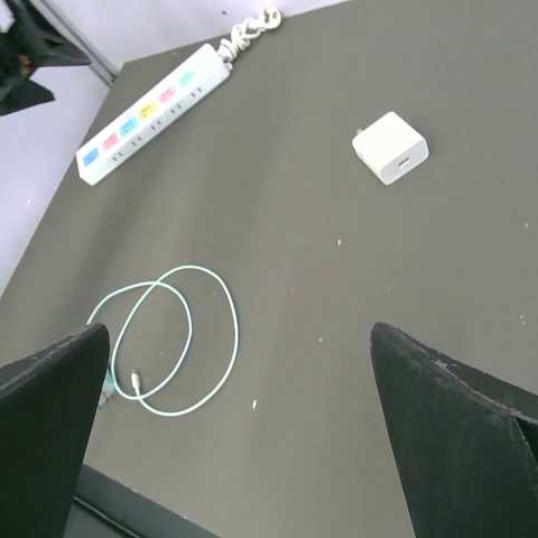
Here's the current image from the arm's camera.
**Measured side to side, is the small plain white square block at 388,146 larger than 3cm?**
Yes.

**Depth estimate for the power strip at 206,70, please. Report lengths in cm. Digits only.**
68.5

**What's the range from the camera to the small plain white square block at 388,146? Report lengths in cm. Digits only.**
44.3

